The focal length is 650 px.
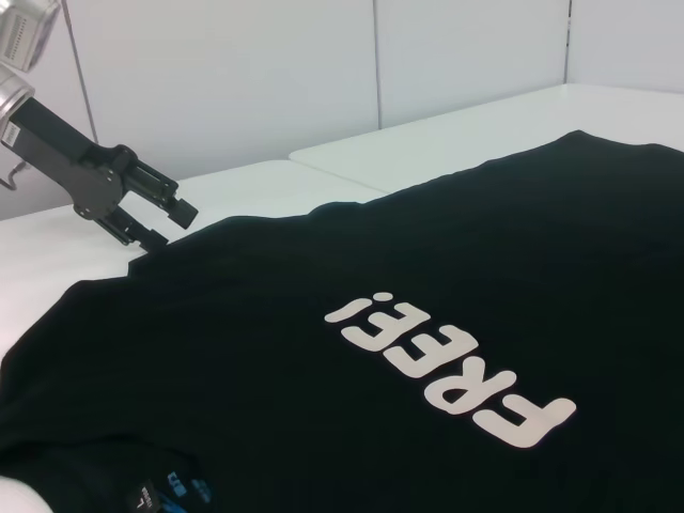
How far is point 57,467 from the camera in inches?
12.45

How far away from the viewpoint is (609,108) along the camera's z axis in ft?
3.165

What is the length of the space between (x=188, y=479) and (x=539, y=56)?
3.252ft

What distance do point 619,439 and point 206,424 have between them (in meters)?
0.204

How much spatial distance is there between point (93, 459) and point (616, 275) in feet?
1.180

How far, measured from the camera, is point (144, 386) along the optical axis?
0.374 meters

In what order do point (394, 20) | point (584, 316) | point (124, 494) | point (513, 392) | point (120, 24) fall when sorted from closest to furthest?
1. point (124, 494)
2. point (513, 392)
3. point (584, 316)
4. point (120, 24)
5. point (394, 20)

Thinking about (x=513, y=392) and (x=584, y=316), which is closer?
(x=513, y=392)

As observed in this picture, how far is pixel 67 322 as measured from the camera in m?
0.447

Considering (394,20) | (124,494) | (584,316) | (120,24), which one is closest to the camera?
(124,494)

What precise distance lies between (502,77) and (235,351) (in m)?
0.820

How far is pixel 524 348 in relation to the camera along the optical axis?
38.5 cm

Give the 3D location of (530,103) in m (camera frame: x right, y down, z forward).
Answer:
(0.290, -0.247, 1.040)

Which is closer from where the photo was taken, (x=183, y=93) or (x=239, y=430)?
(x=239, y=430)

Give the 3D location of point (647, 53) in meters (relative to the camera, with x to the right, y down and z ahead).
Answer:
(0.466, -0.319, 1.021)

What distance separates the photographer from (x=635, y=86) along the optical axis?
3.460ft

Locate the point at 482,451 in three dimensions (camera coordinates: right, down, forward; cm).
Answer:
(6.3, 9.1, 30.6)

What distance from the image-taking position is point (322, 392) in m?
0.359

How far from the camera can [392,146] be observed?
860 mm

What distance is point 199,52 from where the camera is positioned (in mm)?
799

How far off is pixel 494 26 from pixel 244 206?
57.7 centimetres

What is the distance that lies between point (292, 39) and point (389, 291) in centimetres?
50.9

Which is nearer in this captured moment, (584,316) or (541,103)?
(584,316)
